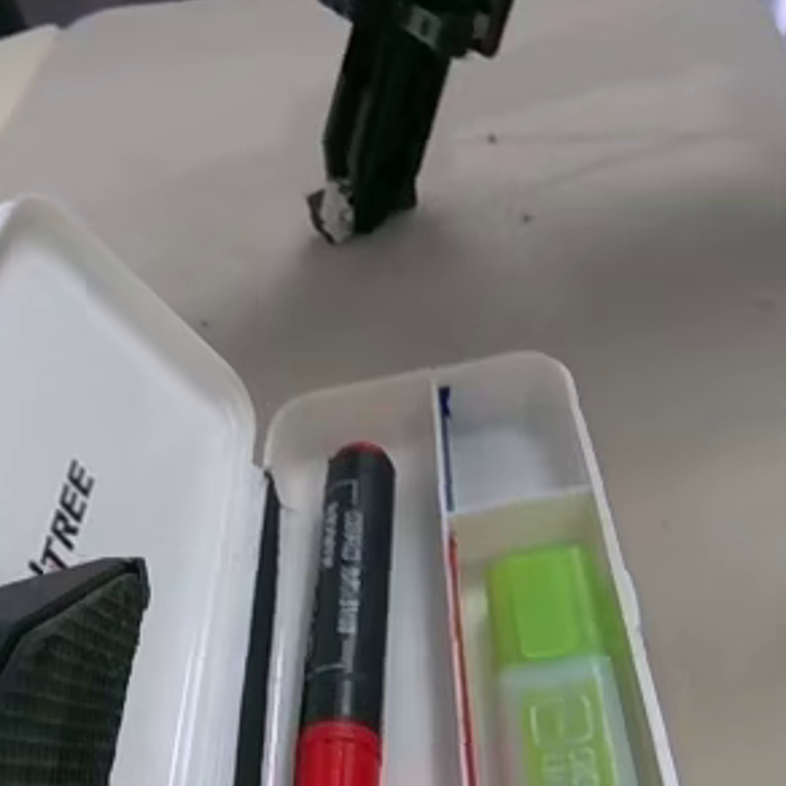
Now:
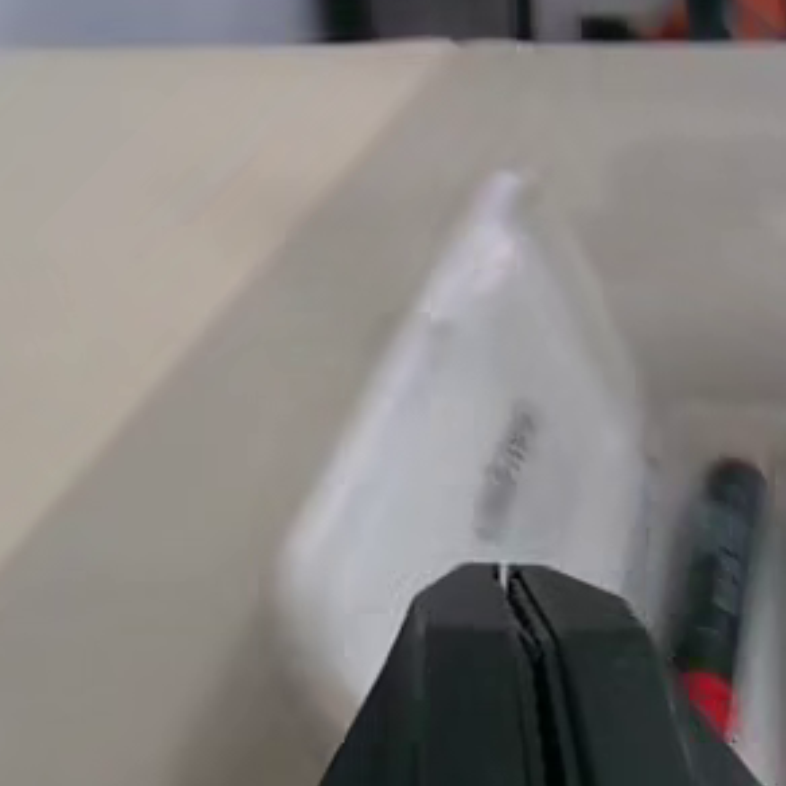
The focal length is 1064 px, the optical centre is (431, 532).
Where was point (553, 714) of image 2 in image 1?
on the gripper
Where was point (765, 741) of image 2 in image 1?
[407, 777]
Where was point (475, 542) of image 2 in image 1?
hidden
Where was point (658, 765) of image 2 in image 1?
on the gripper
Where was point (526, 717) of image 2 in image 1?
on the gripper
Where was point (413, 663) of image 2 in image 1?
on the gripper
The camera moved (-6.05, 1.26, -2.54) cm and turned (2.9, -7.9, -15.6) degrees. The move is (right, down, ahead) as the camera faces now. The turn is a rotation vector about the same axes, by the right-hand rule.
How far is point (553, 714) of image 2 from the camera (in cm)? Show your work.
In image 1: it moves with the camera, so can't triangulate
Depth ≈ 6.9 cm
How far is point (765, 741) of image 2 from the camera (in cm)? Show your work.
In image 1: (407, 777)
Lens distortion: small
Without the rotation = (407, 777) rotated by (-2.9, 7.9, 15.6) degrees = (479, 839)
Shift in x = 479 - 765 = -286 px
Pixels from centre = 479 - 431 = 48 px
Depth = (focal length × move right - pixels from centre × move ahead) / shift = (1064 × (-6.05) - 48 × (-2.54)) / (-286) = (-6437.2 - (-121.92)) / (-286) = -6315.28 / (-286) = 22.1 cm
